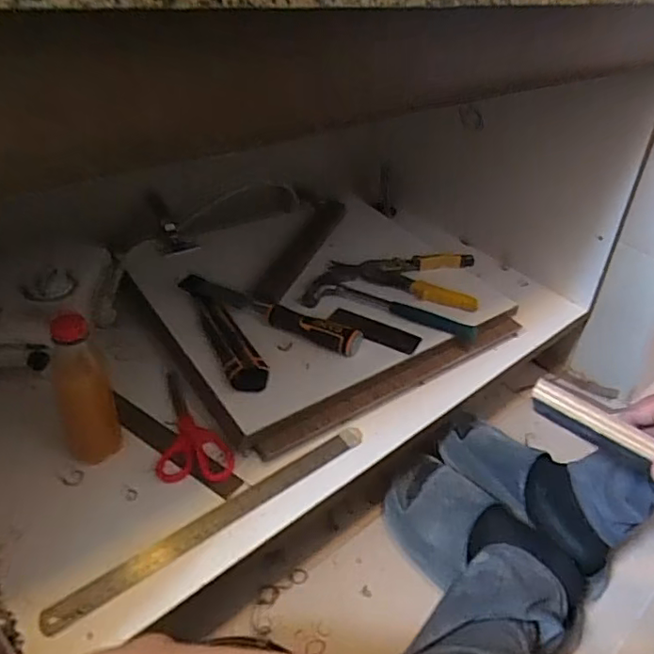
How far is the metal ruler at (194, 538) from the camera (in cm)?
58.2
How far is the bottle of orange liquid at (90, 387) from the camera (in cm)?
57.8
